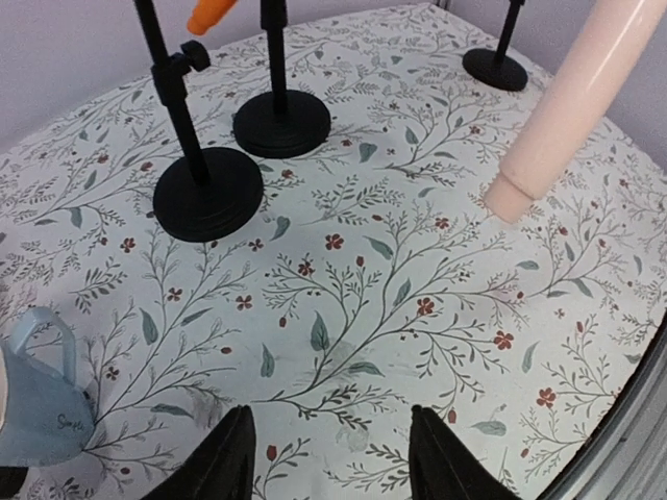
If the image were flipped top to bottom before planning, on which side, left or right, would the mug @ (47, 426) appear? left
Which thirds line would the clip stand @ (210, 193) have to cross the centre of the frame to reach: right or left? right
